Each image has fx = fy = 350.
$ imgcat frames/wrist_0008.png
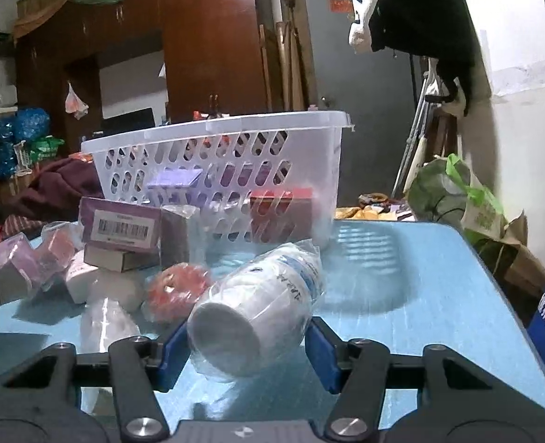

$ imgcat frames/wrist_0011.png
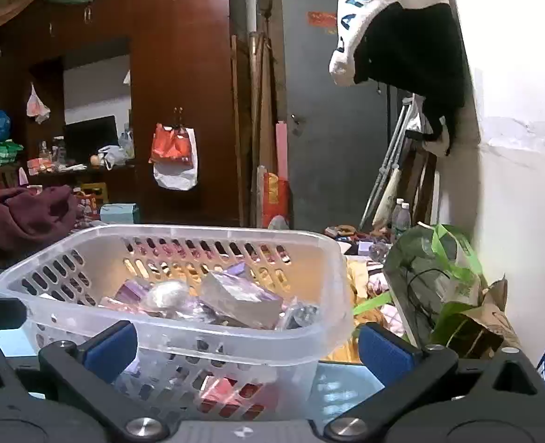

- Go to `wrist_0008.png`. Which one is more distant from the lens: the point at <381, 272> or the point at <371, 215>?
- the point at <371, 215>
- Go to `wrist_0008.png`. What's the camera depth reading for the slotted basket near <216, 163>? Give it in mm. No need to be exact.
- 309 mm
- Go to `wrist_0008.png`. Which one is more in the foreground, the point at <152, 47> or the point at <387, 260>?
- the point at <387, 260>
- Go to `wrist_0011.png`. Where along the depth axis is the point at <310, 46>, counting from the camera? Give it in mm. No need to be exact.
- 2390 mm
